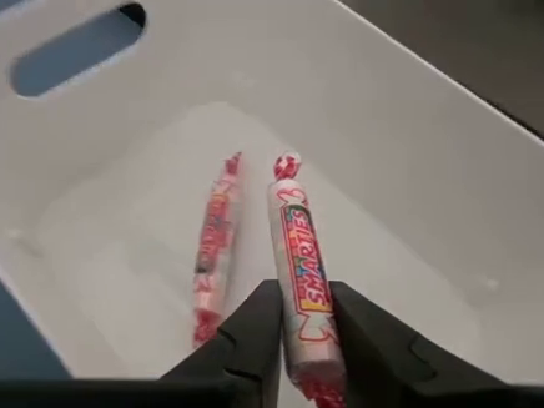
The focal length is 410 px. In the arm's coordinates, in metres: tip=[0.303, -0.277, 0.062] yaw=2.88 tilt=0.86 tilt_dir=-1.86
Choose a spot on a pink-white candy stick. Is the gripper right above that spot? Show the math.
Pink-white candy stick: at (305, 293)
Spot straight below the gripper: (309, 295)
Error right in the image ~ -0.004 m
Error up in the image ~ -0.005 m
Image right, in the arm's axes = (cos(yaw), sin(yaw)) = (cos(2.88), sin(2.88)) = (-0.966, 0.259)
Image up, in the arm's axes = (-sin(yaw), cos(yaw)) = (-0.259, -0.966)
Move = error right * image right + error up * image up = -0.004 * (-0.966, 0.259) + (-0.005) * (-0.259, -0.966) = (0.005, 0.004) m
Target = tip + move = (0.303, -0.277) + (0.005, 0.004) = (0.308, -0.273) m
Distance to move = sqrt(0.005**2 + 0.004**2) = 0.006 m
Lined up (within 0.02 m)? 0.006 < 0.02, so yes
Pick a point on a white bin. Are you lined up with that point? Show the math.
White bin: at (467, 201)
Spot straight below the gripper: (309, 295)
Error right in the image ~ 0.060 m
Error up in the image ~ 0.042 m
Image right, in the arm's axes = (cos(yaw), sin(yaw)) = (cos(2.88), sin(2.88)) = (-0.966, 0.259)
Image up, in the arm's axes = (-sin(yaw), cos(yaw)) = (-0.259, -0.966)
Move = error right * image right + error up * image up = 0.060 * (-0.966, 0.259) + 0.042 * (-0.259, -0.966) = (-0.069, -0.025) m
Target = tip + move = (0.303, -0.277) + (-0.069, -0.025) = (0.234, -0.302) m
Distance to move = sqrt((-0.069)**2 + (-0.025)**2) = 0.073 m
Lined up (within 0.02 m)? 0.073 >= 0.02, so no
